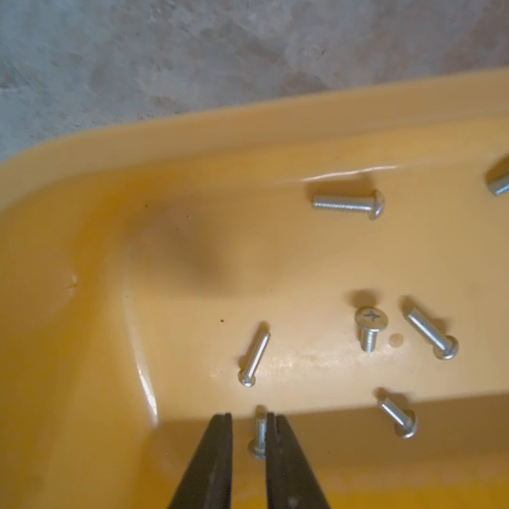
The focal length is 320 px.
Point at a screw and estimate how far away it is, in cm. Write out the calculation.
Position in the image: (371, 204)
Edge pixels: (325, 209), (384, 204)
Size in the image = √((384 - 325)² + (209 - 204)²) = 59 px
True size ≈ 1.9 cm
Depth = focal length · true size / size in the image = 320 · 1.9 / 59 = 10.3 cm
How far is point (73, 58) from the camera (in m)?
0.10
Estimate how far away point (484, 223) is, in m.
0.10
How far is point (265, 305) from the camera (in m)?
0.12
